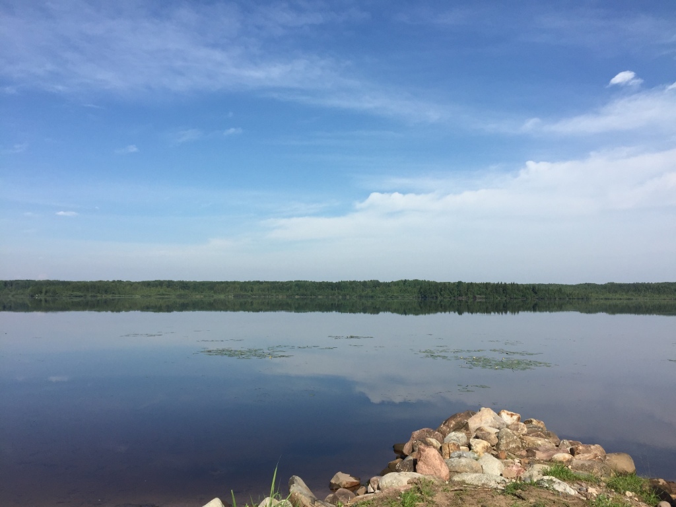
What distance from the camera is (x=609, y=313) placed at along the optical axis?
50.6m

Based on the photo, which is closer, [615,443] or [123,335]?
[615,443]

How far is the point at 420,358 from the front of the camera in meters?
19.3

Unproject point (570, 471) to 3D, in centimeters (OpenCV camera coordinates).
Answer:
(325, 305, 659)

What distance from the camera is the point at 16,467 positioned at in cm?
789

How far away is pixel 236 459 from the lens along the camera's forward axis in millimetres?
8586

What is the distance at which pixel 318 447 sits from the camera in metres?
9.32

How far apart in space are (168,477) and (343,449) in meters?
3.30

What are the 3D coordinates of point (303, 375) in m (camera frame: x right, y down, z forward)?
(-1.15, 4.06, 15.62)

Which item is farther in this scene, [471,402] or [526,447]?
[471,402]

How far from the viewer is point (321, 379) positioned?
1520 cm

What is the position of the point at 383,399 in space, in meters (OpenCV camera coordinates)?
(1.24, 3.99, 12.91)

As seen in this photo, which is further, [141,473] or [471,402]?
[471,402]

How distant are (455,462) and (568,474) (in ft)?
5.24

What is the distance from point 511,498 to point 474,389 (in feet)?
28.5

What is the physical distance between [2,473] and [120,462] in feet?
5.70

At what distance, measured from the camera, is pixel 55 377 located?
14938 millimetres

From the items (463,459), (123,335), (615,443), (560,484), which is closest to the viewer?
(560,484)

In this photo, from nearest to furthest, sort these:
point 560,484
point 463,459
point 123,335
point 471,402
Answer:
point 560,484, point 463,459, point 471,402, point 123,335

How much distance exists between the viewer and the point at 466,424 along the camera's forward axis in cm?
954

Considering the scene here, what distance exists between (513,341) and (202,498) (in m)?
21.5

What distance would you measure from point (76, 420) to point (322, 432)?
5.53m

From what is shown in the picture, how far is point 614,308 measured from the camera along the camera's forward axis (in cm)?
6288
